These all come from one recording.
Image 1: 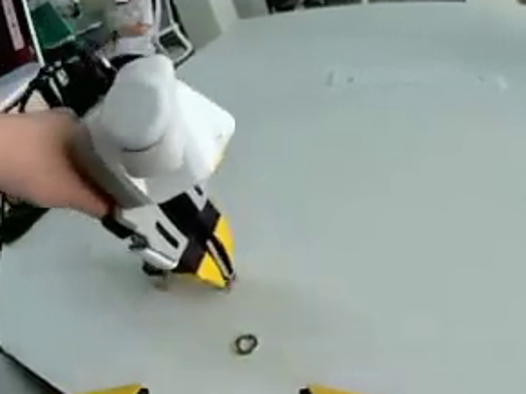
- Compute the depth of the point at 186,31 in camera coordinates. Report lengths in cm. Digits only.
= 339.3
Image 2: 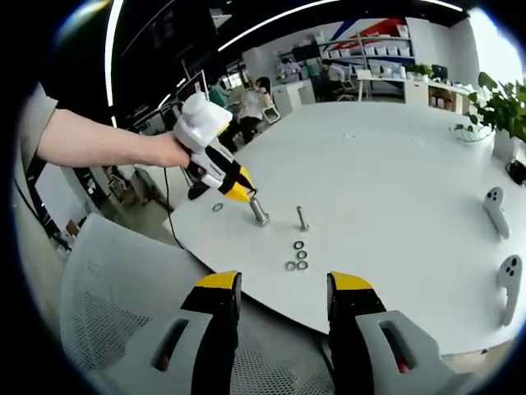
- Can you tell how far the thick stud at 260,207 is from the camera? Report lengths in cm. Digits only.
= 34.9
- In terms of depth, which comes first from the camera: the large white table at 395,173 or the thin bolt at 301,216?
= thin bolt
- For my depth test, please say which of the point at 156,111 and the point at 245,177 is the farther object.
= point at 156,111
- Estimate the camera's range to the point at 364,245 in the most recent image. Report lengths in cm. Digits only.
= 25.9
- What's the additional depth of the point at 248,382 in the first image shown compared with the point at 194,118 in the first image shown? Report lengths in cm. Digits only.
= 5.8
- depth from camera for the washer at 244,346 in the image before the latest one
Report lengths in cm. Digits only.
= 28.2
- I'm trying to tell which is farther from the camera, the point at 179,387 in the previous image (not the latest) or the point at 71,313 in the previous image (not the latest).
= point at 71,313 in the previous image (not the latest)
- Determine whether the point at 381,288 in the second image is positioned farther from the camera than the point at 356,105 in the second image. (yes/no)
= no
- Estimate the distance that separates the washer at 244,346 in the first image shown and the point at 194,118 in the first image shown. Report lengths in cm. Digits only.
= 18.0
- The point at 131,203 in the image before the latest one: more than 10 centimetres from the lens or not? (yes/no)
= yes
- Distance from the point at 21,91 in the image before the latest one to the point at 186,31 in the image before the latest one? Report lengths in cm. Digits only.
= 311.8
